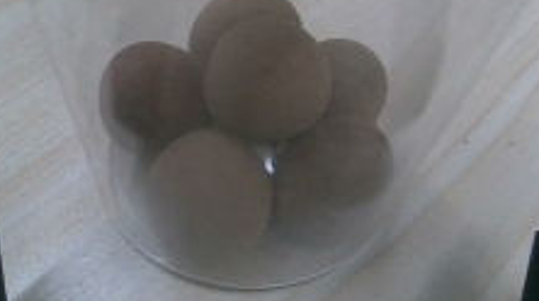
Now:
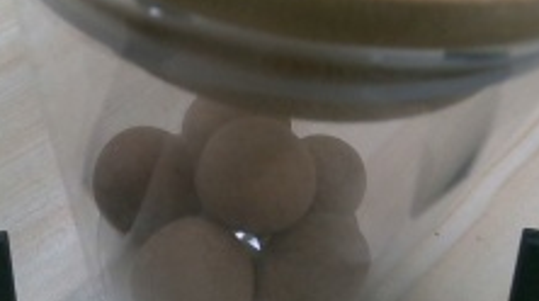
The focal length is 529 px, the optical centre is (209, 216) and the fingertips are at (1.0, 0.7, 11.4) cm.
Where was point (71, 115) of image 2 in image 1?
[73, 40]
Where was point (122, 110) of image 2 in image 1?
[125, 28]
